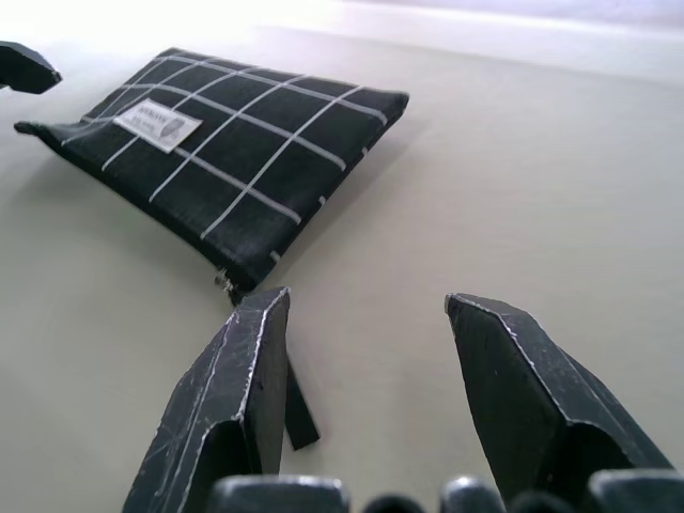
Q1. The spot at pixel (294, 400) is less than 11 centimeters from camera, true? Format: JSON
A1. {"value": false}

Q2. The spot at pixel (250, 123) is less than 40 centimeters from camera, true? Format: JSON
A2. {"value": true}

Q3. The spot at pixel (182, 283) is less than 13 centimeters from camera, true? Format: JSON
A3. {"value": false}

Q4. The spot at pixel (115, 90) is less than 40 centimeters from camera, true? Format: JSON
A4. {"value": true}

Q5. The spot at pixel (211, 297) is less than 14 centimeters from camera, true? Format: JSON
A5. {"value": false}

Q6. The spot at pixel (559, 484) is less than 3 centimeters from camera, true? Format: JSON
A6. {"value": false}

